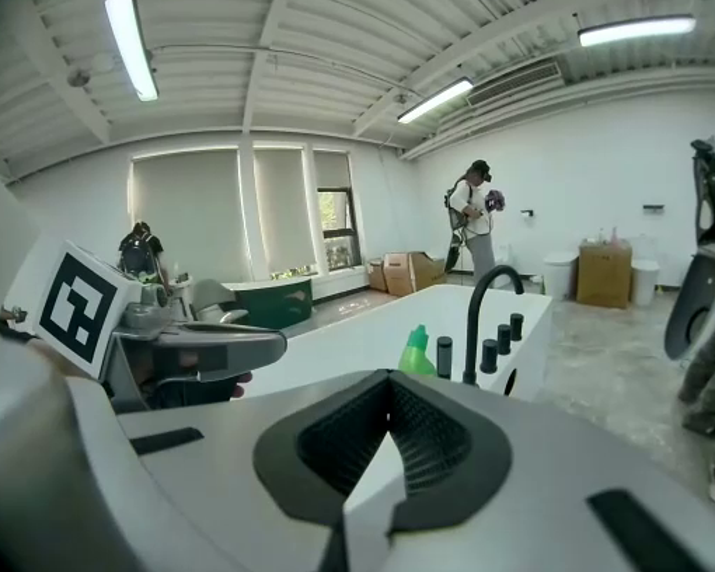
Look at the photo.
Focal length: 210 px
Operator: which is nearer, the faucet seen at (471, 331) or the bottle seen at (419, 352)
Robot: bottle
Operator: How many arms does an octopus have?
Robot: Eight arms
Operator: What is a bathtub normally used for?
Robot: It is used for holding water so a person can bathe in it.
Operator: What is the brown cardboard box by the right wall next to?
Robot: White toilets
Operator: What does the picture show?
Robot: A wide-angle view past a gripper shows a white tub with a black tap in a bright room, with people wearing backpacks, cardboard boxes and tall windows behind it.
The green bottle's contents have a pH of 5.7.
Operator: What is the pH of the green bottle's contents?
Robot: The pH of its contents is 5.7.
